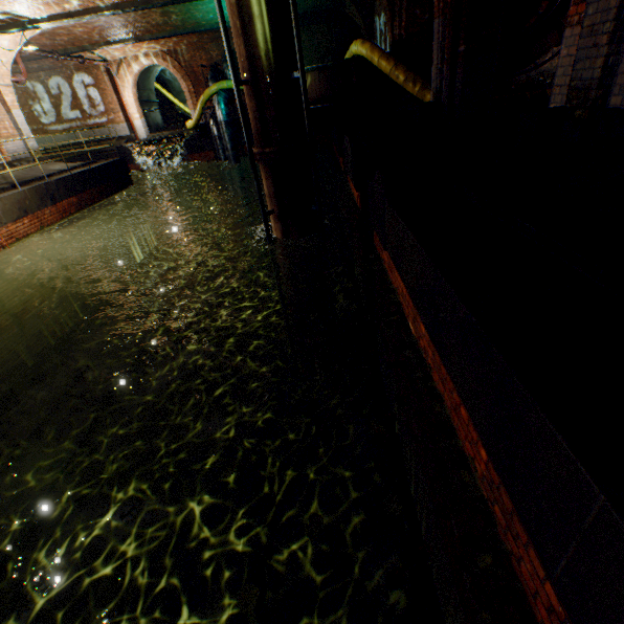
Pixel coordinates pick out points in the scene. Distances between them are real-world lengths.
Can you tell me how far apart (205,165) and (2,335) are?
1467 cm

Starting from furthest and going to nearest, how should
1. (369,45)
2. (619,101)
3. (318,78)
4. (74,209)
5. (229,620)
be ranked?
(74,209) > (318,78) > (369,45) > (229,620) > (619,101)

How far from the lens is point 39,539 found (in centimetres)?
650

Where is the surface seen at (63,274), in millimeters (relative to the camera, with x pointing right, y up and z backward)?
(-8337, 1256, -11313)

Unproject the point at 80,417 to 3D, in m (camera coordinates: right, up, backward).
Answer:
(-6.10, -2.76, -8.91)

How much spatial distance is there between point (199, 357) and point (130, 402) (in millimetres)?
2285

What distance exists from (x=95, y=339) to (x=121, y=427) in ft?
13.7

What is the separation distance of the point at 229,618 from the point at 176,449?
3.60 m

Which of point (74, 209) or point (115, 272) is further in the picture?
point (115, 272)

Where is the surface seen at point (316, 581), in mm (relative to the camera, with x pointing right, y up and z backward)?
(75, -4120, -5167)

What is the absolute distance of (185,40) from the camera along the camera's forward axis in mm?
17983

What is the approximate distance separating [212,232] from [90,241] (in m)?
8.51

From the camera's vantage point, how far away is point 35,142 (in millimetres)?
13261

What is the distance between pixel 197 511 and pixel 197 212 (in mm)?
18948

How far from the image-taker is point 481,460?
226cm

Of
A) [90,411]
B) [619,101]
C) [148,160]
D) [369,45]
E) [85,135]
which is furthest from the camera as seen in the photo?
[85,135]

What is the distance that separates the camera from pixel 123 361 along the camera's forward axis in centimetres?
1074

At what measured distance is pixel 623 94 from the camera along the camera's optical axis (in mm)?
3295

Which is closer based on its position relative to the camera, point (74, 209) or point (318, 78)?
point (318, 78)

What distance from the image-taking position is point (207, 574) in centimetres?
575

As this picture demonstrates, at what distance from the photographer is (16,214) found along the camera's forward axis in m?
9.77

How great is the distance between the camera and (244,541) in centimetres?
599

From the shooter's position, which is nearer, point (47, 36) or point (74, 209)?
point (74, 209)
